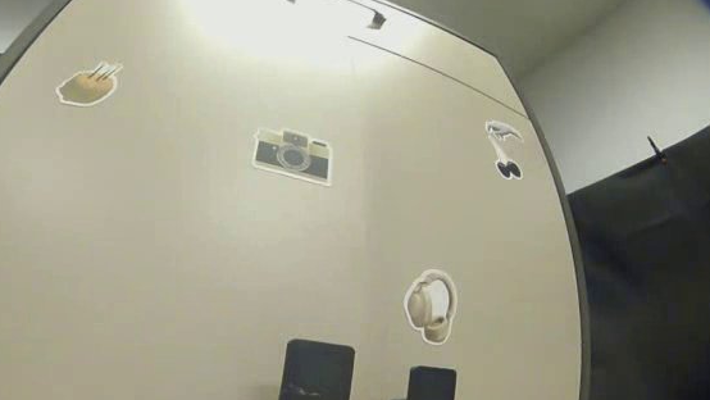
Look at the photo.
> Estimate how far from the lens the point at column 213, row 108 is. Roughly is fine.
about 0.25 meters
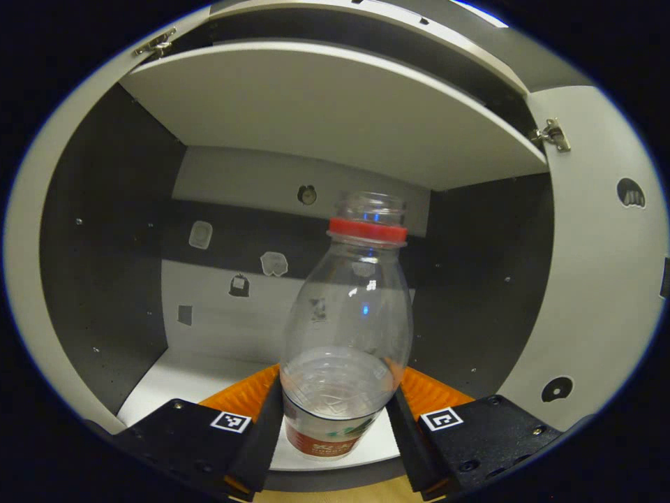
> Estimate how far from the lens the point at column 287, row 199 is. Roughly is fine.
about 0.36 meters
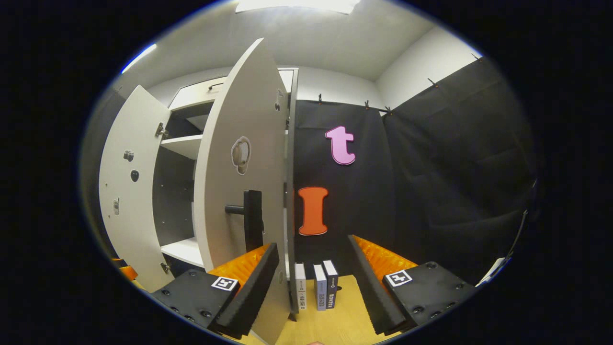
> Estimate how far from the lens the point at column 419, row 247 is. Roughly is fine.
about 0.63 meters
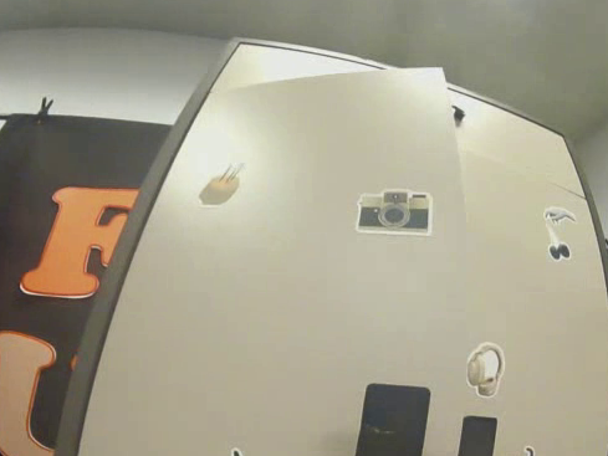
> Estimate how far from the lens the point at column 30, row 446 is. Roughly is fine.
about 0.53 meters
